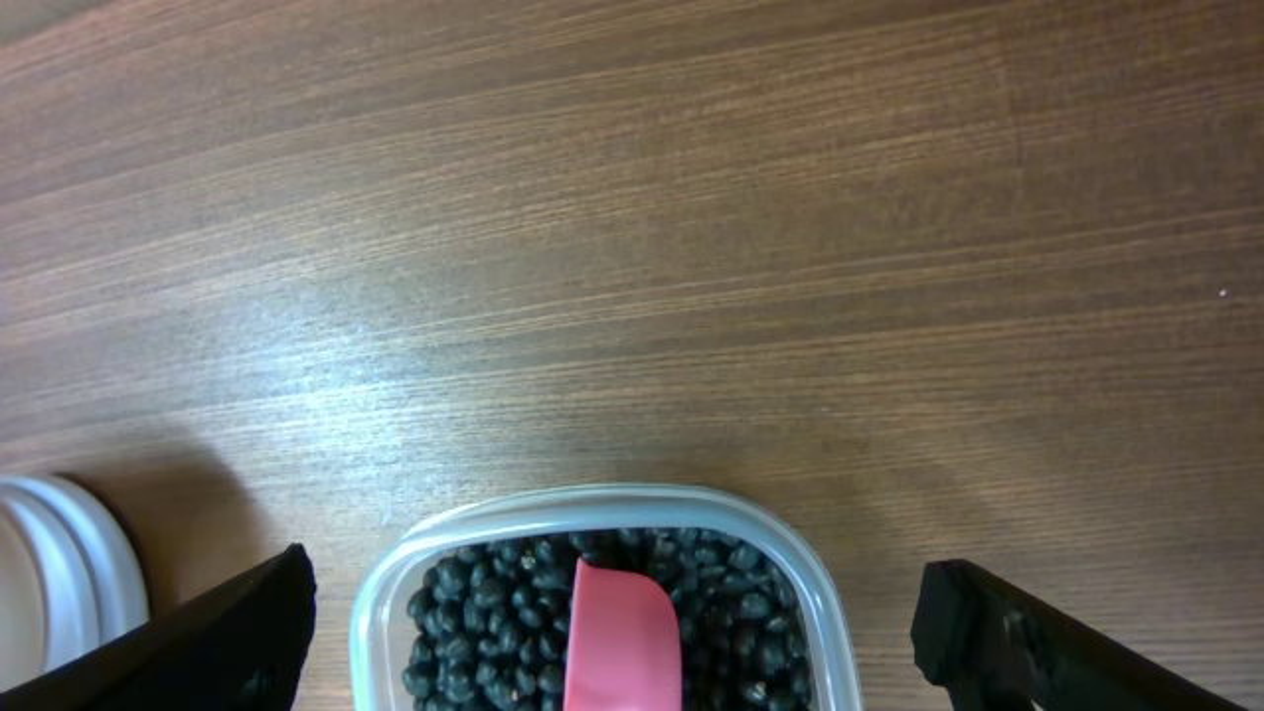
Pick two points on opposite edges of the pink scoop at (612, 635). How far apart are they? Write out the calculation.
Real size ≈ 3.4 cm
Endpoints: (569, 635), (678, 635)
Size in the image = 678 - 569 = 109 px
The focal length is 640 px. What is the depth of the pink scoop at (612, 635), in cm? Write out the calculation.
Distance = focal length · real size / size in the image = 640 · 3.4 / 109 = 20.0 cm
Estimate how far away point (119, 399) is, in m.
0.339
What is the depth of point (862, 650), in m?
0.242
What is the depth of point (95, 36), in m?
0.351
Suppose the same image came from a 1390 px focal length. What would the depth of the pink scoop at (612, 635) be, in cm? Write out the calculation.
Distance = focal length · real size / size in the image = 1390 · 3.4 / 109 = 43.4 cm
